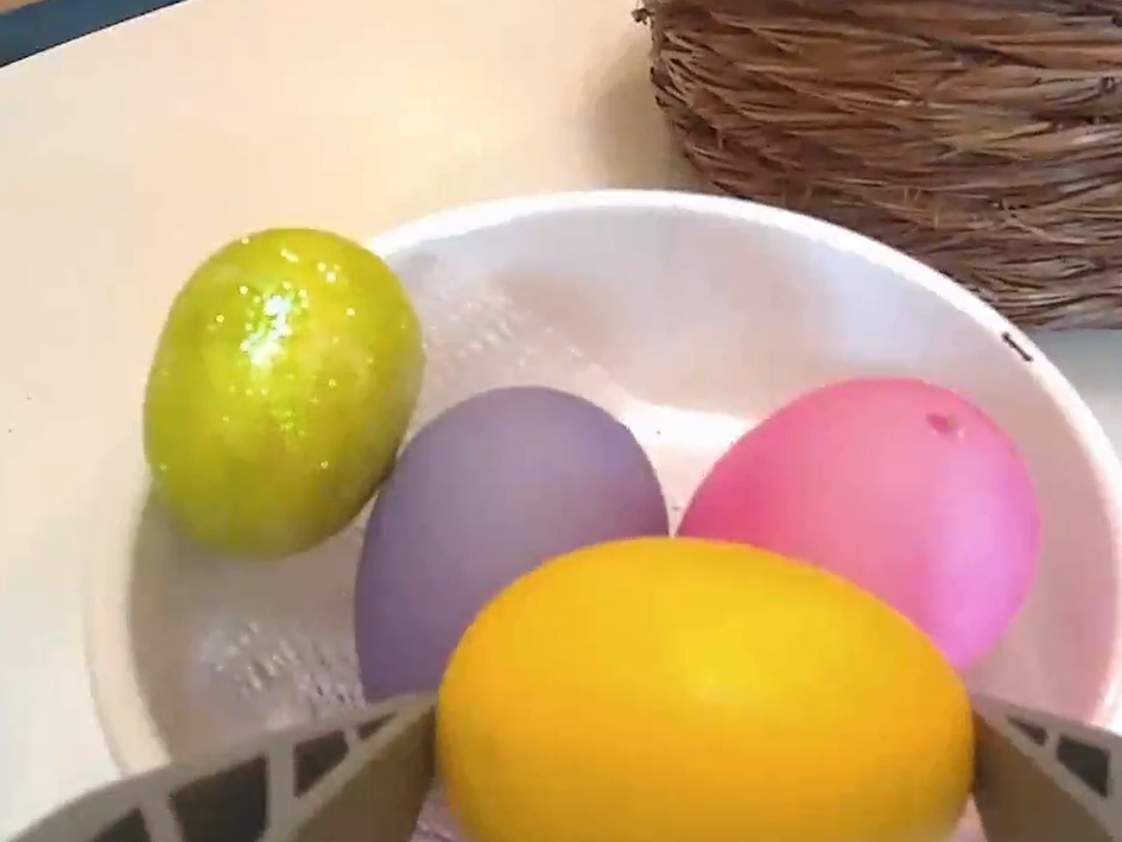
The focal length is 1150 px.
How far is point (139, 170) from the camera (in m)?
0.296
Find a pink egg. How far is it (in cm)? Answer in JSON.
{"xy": [888, 478], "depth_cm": 14.0}
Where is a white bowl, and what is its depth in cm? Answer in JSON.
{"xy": [688, 314], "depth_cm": 20.8}
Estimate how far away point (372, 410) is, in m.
0.146
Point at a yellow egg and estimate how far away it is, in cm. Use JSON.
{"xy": [698, 747], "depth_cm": 10.2}
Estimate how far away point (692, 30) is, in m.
0.252
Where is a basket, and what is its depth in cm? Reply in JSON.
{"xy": [1057, 2], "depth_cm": 20.3}
